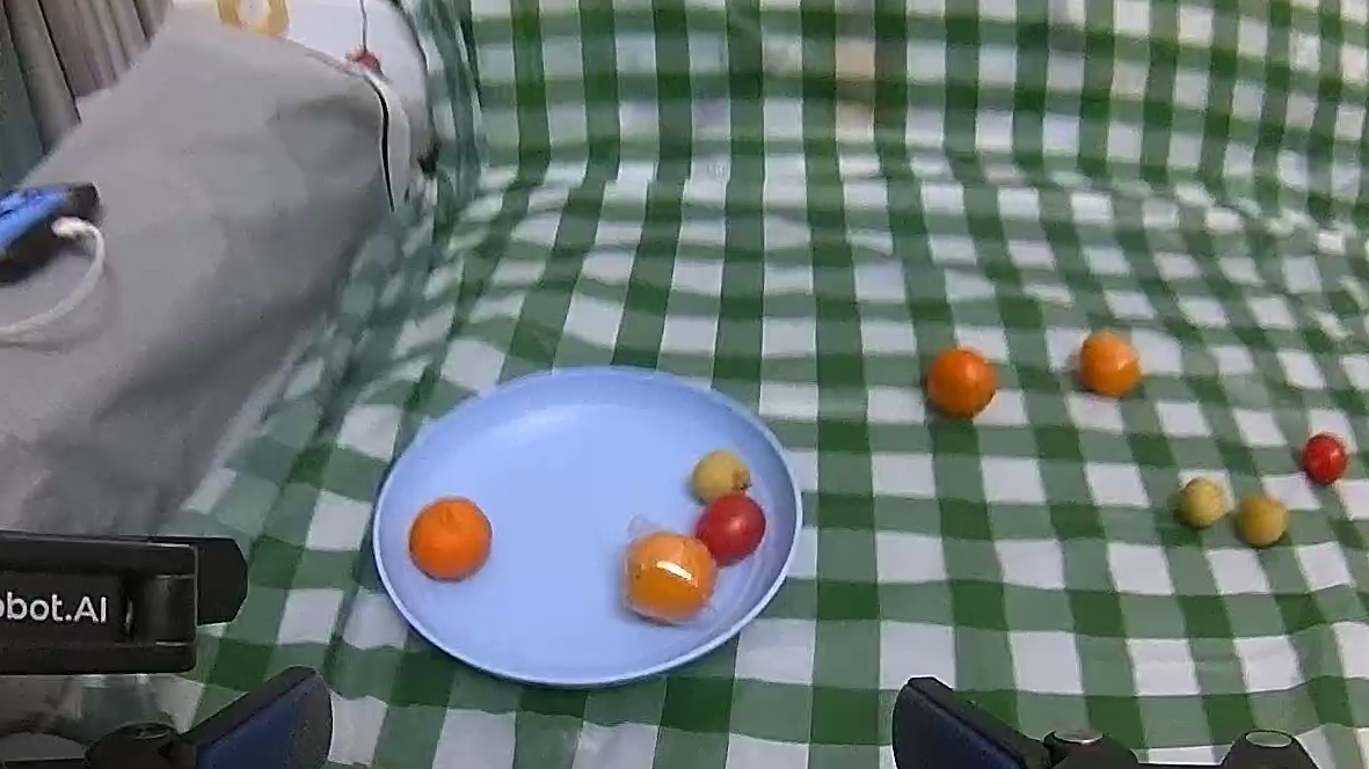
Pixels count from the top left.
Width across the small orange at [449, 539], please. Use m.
About 0.038 m.
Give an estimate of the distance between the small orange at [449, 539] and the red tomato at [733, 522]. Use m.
About 0.126 m.
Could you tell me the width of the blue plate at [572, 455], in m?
About 0.194 m.
